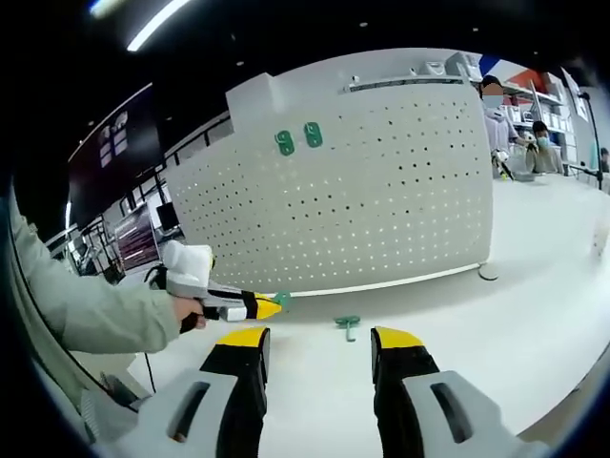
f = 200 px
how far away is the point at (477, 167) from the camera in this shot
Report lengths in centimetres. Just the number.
26.3
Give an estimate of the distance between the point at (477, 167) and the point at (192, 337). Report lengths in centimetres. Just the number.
69.7
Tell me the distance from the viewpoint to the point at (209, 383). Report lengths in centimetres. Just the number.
4.9
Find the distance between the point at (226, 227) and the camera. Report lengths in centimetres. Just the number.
41.3
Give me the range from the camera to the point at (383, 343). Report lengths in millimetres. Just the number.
82
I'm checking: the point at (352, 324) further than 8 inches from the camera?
Yes.
